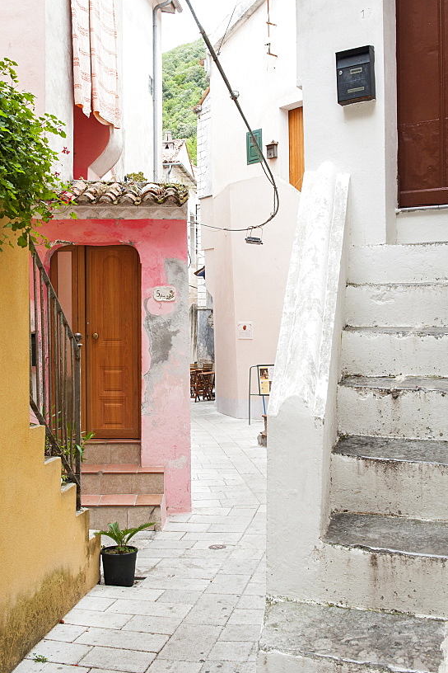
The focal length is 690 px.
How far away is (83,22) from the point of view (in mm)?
8427

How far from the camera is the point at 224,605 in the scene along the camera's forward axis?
4.81 m

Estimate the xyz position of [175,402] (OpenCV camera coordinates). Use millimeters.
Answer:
(-524, 709, 7544)

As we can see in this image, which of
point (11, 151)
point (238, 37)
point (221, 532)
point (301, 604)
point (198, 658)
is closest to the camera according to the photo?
point (301, 604)

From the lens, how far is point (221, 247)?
16.5 metres

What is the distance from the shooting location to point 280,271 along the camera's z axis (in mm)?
14956

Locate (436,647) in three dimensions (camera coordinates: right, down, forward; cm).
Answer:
(67, 97, 222)

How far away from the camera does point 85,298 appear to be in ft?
26.1

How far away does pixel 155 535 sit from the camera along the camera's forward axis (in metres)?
6.76

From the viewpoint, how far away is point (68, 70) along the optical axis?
8234 mm

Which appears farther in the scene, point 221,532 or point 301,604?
point 221,532

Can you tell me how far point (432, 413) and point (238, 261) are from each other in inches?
503

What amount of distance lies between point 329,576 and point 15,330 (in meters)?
2.34

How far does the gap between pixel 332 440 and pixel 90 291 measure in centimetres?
550

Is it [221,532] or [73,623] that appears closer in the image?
[73,623]

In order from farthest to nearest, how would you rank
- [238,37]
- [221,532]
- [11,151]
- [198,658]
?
1. [238,37]
2. [221,532]
3. [198,658]
4. [11,151]

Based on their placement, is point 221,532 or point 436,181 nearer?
point 436,181

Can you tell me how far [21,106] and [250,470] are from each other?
23.8ft

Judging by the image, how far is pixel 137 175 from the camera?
8619 millimetres

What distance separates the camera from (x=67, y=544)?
185 inches

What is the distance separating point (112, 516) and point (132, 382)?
1.63m

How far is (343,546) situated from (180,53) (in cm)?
4161

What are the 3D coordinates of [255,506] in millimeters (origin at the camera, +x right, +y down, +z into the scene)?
(352, 1893, 7802)
